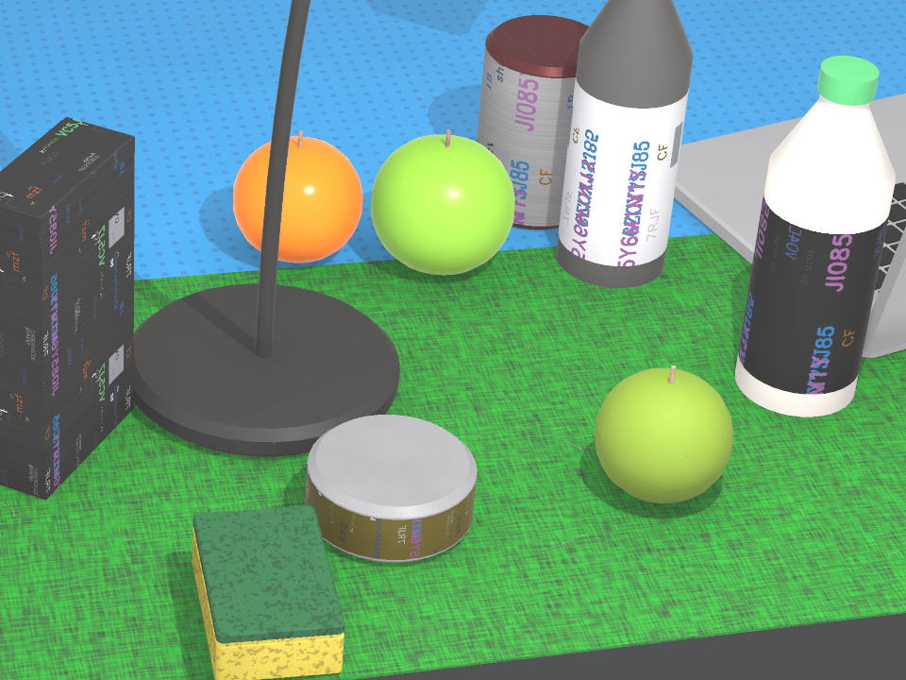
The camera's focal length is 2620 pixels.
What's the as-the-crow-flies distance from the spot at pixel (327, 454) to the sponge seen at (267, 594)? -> 0.11 metres
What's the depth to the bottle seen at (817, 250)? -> 1.37 metres
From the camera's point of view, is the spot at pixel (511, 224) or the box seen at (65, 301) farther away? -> the spot at pixel (511, 224)
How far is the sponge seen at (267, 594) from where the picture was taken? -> 1.22 metres
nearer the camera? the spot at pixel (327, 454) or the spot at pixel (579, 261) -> the spot at pixel (327, 454)
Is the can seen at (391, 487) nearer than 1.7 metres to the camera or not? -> yes
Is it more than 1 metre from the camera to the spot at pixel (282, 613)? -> yes
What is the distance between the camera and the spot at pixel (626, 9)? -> 1.44 metres
